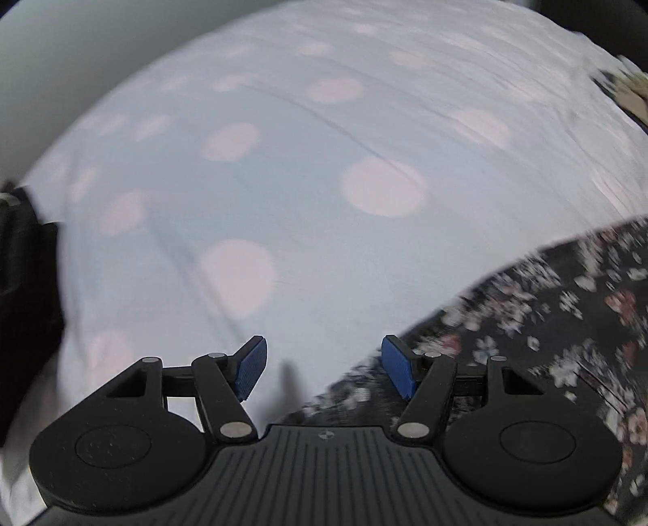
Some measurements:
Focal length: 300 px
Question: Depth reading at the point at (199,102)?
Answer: 0.340 metres

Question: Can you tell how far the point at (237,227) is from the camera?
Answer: 0.230 metres

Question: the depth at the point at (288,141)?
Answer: 0.267 metres

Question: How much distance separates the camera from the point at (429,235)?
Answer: 0.206 metres

